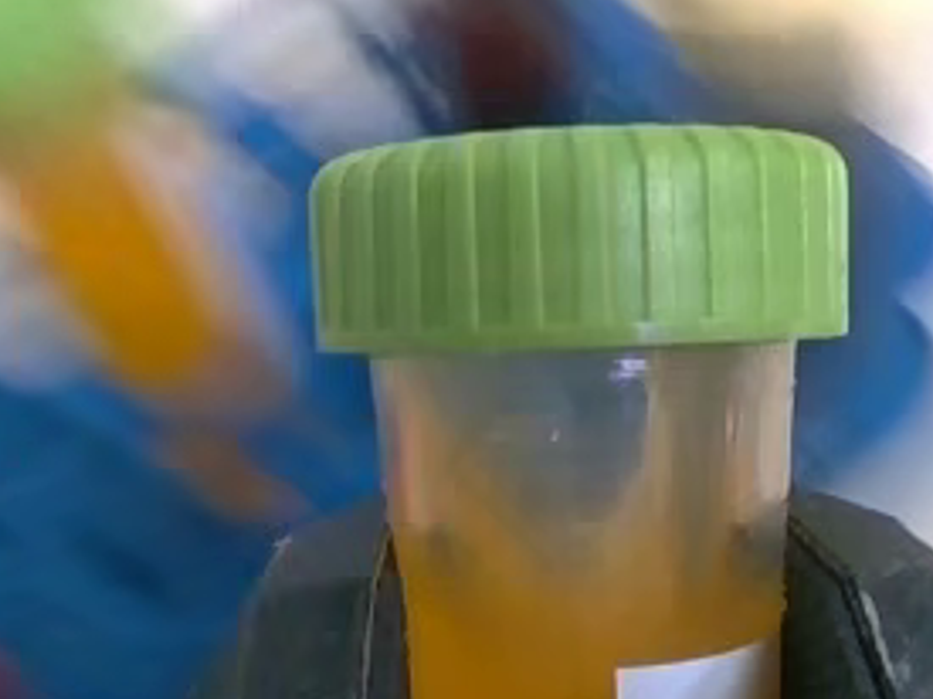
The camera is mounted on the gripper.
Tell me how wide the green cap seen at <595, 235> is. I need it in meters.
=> 0.012 m
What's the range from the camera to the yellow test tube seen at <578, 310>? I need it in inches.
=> 2.9 in
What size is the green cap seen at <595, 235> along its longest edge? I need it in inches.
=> 1.3 in
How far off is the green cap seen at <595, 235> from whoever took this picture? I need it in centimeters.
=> 7.3 cm
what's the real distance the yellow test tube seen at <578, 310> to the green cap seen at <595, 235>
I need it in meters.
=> 0.004 m
